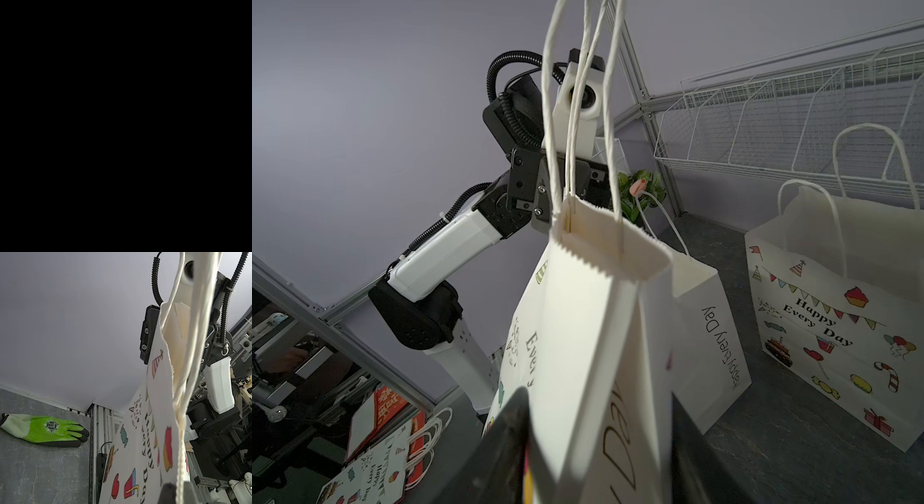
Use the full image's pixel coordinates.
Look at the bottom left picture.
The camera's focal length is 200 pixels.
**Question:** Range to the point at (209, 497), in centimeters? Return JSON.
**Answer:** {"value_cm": 84.8}

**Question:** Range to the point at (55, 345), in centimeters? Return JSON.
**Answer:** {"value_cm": 67.7}

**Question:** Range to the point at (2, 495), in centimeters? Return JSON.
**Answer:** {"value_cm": 49.8}

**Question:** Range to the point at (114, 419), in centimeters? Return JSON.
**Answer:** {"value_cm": 86.7}

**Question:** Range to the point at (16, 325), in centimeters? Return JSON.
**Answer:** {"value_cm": 63.1}

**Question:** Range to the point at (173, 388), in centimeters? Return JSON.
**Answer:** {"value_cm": 10.3}

